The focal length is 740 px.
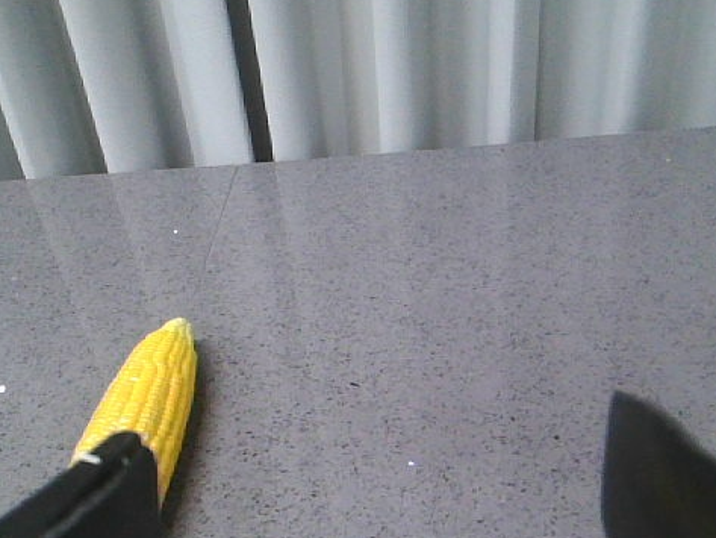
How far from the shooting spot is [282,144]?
77.9 centimetres

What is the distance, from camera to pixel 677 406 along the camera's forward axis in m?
0.428

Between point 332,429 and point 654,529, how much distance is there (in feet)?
1.135

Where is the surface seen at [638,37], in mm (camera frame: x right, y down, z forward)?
(267, -220, 712)

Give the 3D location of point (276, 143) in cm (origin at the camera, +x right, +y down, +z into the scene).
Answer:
(-8.5, -13.1, 77.8)

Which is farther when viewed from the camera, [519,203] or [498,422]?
[519,203]

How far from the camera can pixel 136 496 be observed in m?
0.105

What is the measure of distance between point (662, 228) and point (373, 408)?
302 mm

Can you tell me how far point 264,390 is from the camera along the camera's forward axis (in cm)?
47.0

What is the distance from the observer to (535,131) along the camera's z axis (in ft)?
2.581

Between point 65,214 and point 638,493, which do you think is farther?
point 65,214

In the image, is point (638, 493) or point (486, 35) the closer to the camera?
point (638, 493)

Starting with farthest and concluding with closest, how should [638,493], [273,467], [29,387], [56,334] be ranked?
[56,334] → [29,387] → [273,467] → [638,493]

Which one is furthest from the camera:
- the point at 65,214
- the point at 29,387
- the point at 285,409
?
the point at 65,214

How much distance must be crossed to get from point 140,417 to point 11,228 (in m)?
0.378

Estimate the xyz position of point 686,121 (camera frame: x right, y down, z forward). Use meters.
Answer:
(0.341, -0.152, 0.775)

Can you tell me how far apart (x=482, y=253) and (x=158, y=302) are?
253 millimetres

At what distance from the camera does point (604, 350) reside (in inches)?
18.71

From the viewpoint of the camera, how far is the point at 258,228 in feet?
2.150

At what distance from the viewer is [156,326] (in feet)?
1.771

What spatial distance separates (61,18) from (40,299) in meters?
0.302

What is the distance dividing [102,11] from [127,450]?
0.691 metres

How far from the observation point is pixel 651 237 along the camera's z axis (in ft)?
1.926
